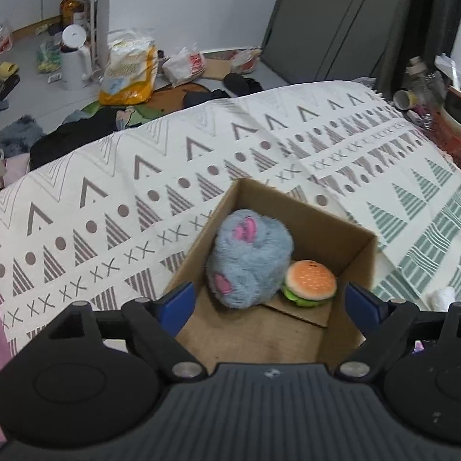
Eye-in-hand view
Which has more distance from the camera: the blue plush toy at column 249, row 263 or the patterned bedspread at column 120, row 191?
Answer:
the patterned bedspread
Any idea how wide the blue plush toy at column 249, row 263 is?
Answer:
~7.5 cm
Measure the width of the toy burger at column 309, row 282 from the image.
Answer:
~5.5 cm
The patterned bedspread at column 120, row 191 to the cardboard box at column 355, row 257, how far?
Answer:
~29.0 cm
